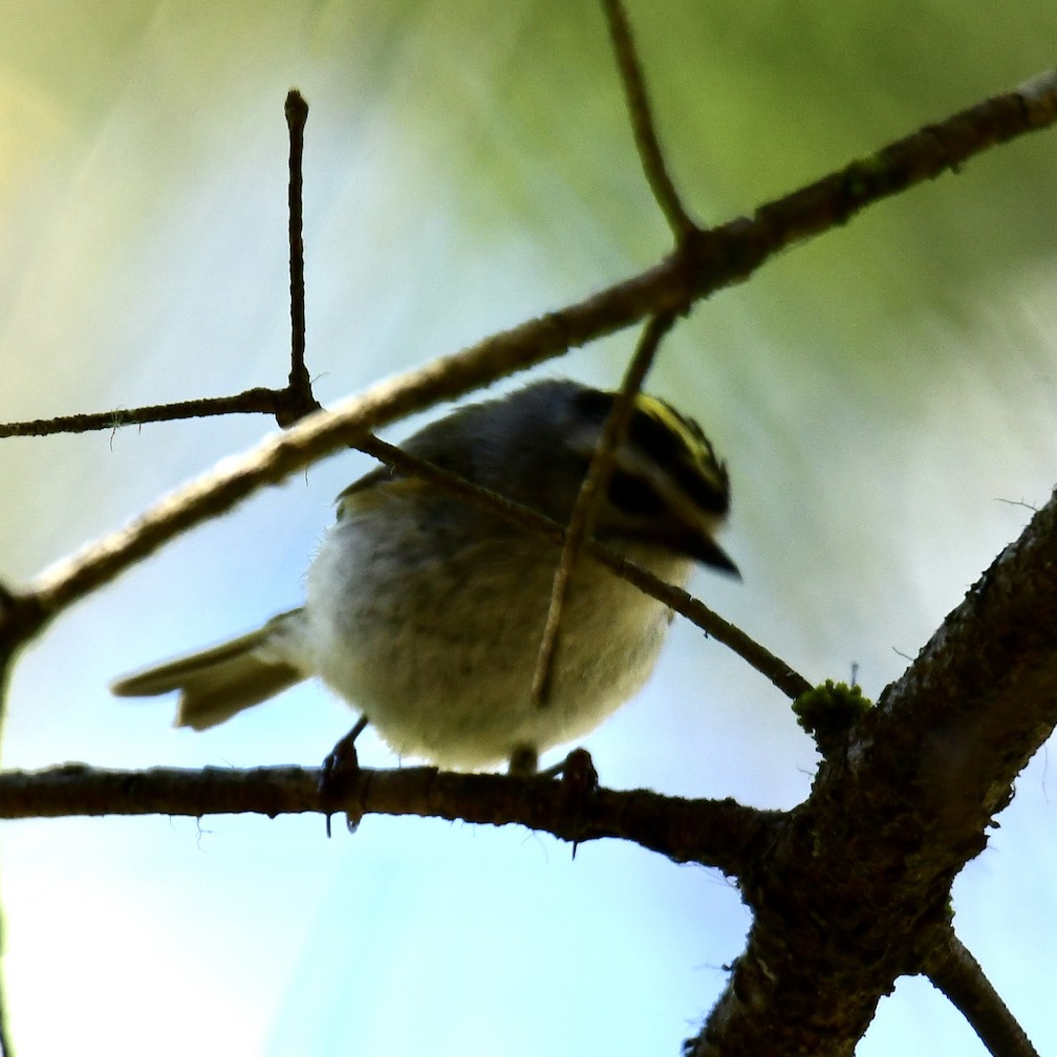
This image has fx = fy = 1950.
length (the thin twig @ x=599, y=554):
0.06 m
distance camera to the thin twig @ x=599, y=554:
0.22 m
